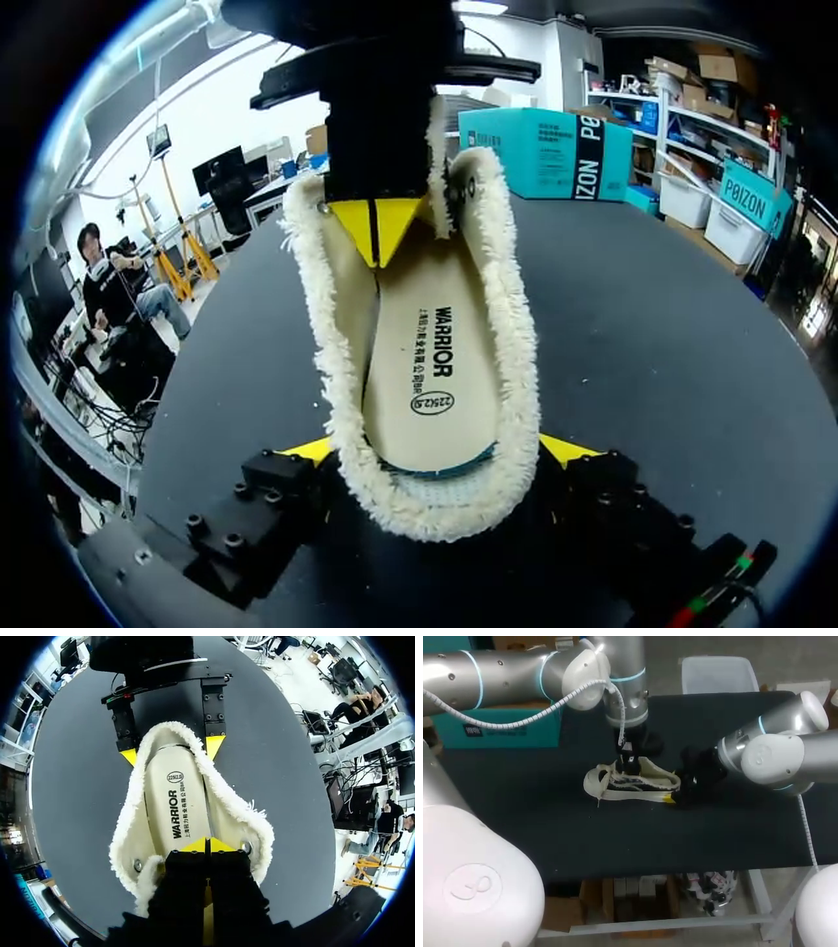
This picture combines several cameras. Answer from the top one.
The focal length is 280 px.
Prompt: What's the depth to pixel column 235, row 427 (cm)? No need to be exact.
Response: 13cm.

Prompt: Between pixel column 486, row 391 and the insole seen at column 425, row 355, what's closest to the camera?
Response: Pixel column 486, row 391.

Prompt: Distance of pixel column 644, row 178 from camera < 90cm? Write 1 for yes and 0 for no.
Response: 0

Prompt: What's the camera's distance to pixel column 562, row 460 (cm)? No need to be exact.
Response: 7cm.

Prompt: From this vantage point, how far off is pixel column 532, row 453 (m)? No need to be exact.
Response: 0.07m.

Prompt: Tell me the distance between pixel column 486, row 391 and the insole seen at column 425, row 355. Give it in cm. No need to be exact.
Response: 3cm.

